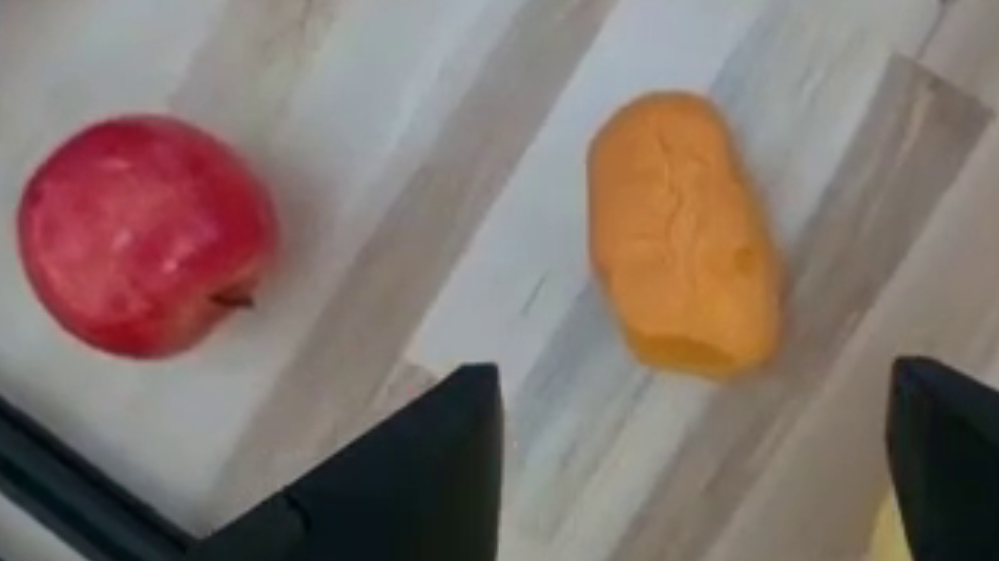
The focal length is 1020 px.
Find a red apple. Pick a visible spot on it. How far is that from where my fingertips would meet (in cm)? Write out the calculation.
Where the fingertips would meet: pixel (693, 410), depth ≈ 11.0 cm
Red apple: pixel (143, 215), depth ≈ 32.2 cm
Forward = object depth - fingertip depth = 32.2 - 11.0 = 21.2 cm
Right of the fingertips ≈ -15.4 cm
Down from the fingertips ≈ -2.4 cm
Straight-line distance = sqrt(forward^2 + right^2 + down^2) = sqrt(21.2^2 + (-15.4)^2 + (-2.4)^2) = 26.3 cm
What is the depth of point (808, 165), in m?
0.355
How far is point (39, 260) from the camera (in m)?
0.324
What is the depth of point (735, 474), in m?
0.358
